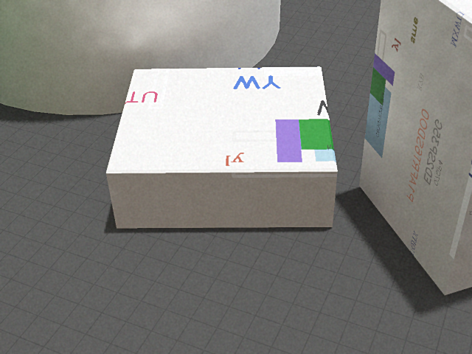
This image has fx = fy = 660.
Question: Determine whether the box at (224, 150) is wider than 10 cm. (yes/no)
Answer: No.

